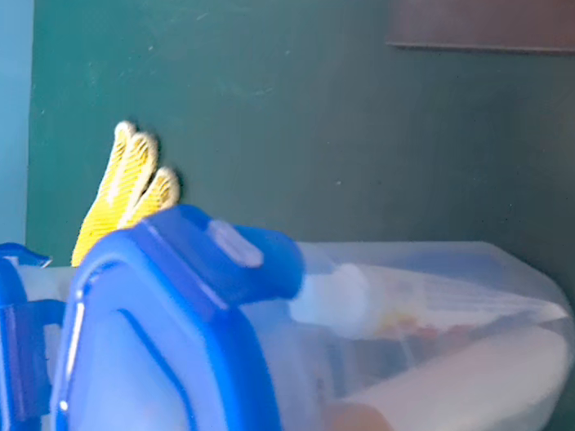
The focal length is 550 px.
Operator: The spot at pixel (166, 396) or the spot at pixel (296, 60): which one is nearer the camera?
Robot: spot at pixel (166, 396)
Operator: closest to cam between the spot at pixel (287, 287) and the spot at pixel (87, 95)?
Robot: spot at pixel (287, 287)
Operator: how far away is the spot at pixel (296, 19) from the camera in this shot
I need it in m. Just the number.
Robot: 0.307
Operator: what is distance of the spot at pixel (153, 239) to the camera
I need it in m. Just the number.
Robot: 0.115
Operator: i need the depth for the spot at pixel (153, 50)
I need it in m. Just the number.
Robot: 0.437
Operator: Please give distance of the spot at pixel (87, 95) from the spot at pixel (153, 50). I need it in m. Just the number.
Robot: 0.129
